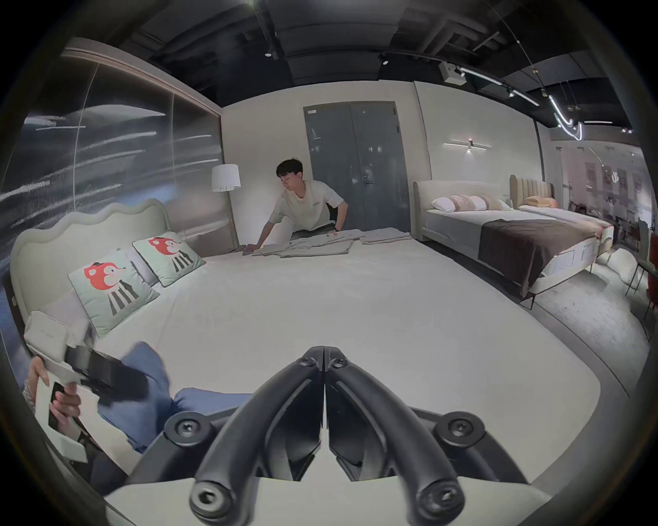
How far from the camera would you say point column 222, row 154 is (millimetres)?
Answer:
About 2552 millimetres
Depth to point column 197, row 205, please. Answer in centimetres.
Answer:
About 195.2 centimetres
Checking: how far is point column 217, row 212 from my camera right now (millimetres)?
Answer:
About 2382 millimetres
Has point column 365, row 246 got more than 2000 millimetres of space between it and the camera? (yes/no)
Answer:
No
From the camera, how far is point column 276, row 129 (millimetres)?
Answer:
About 2464 millimetres
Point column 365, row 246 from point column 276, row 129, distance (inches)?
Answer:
About 103.0 inches
